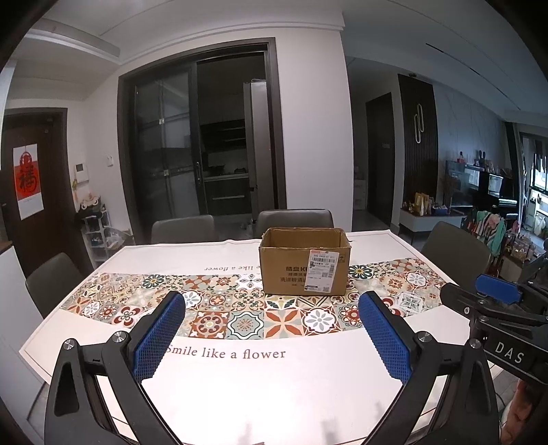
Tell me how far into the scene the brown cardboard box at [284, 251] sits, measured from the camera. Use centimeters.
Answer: 51.1 centimeters
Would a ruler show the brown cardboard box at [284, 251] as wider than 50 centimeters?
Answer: no
